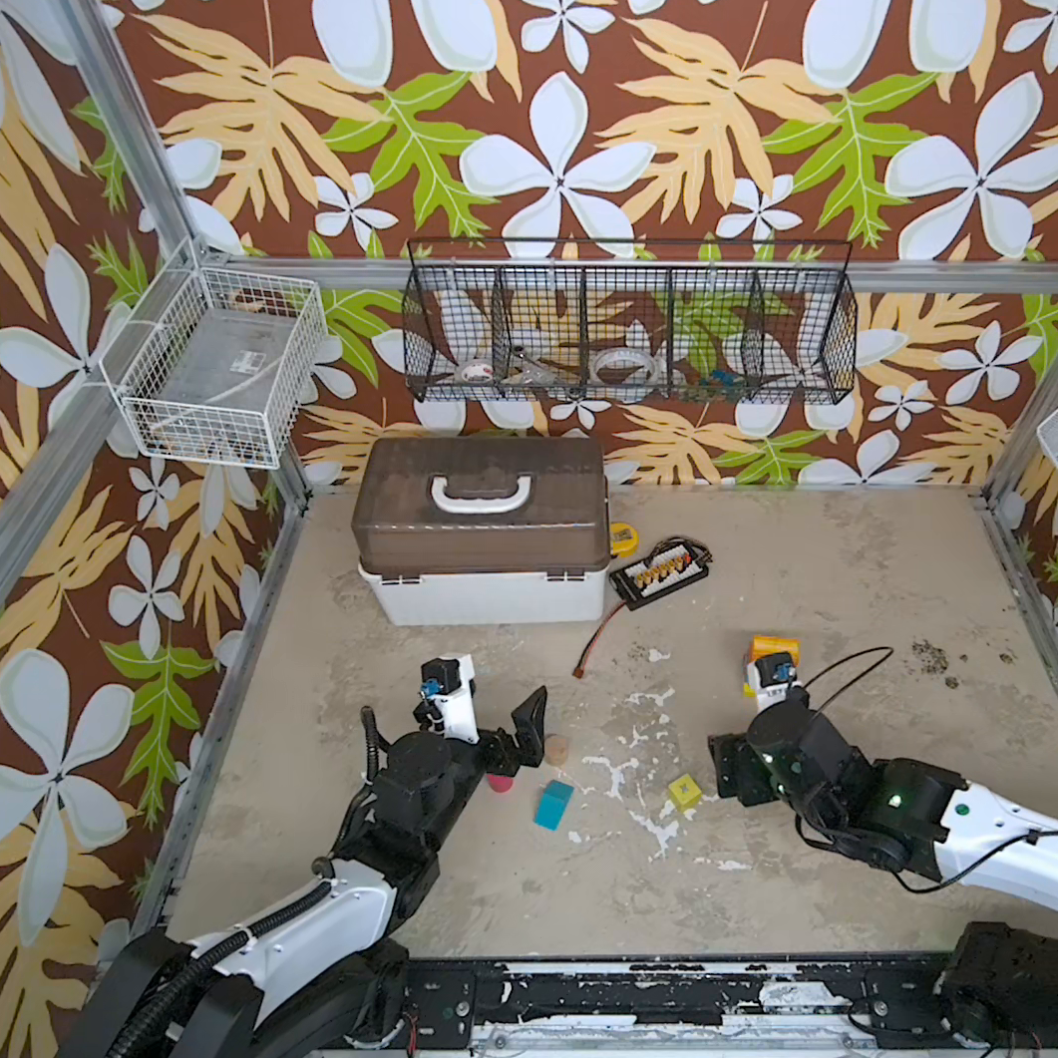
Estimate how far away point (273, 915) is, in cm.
51.4
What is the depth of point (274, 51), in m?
0.77
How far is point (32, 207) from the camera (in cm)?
69.8
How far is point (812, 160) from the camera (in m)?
0.85
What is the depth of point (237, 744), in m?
0.95
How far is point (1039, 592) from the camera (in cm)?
115.7
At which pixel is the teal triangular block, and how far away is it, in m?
(550, 802), 0.883 m
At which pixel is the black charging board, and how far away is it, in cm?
(675, 562), 110.9 cm
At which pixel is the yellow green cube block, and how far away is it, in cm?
(684, 791), 87.7 cm
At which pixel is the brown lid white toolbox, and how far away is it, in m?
(491, 530), 0.890 m
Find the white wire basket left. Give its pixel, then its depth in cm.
(215, 368), 87.0 cm
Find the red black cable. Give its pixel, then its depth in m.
(581, 669), 1.010 m
